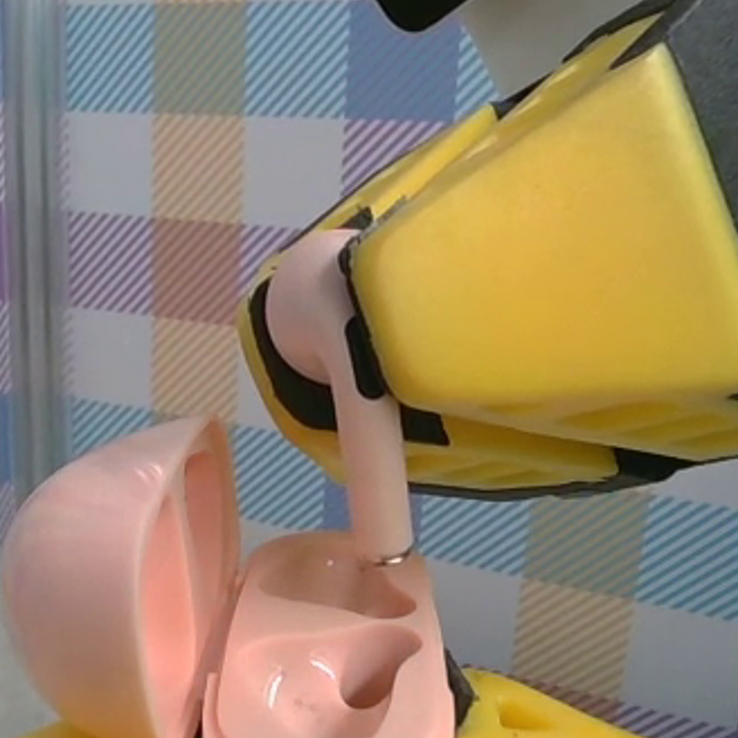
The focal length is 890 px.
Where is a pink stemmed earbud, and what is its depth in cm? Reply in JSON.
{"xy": [307, 304], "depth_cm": 8.5}
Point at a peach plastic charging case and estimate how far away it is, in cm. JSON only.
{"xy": [302, 662], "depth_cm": 7.6}
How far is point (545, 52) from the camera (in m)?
0.159
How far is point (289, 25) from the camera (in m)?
0.700
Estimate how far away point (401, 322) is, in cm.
7.9
